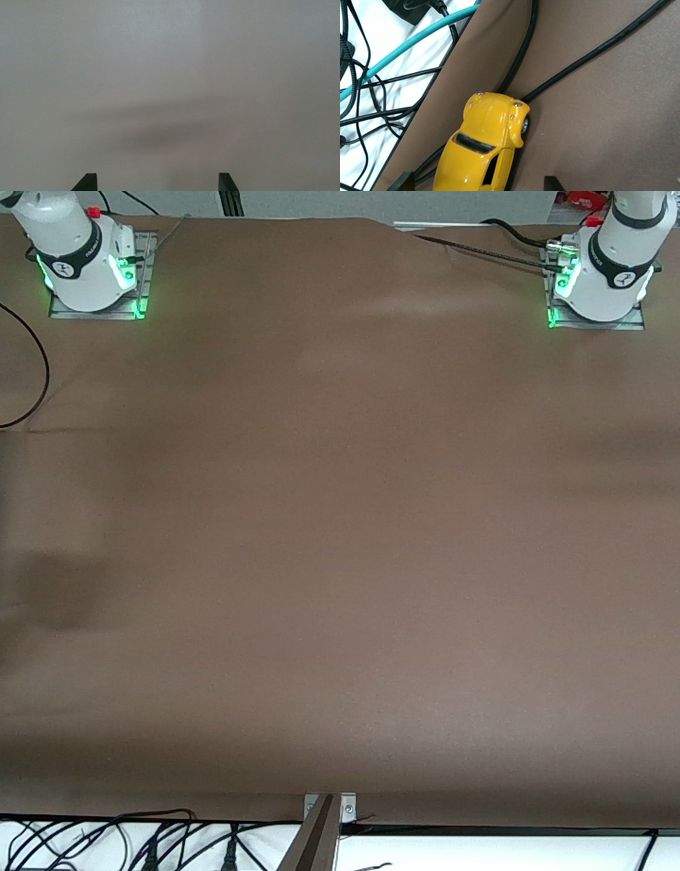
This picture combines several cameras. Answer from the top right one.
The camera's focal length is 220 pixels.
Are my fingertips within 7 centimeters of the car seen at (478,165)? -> Yes
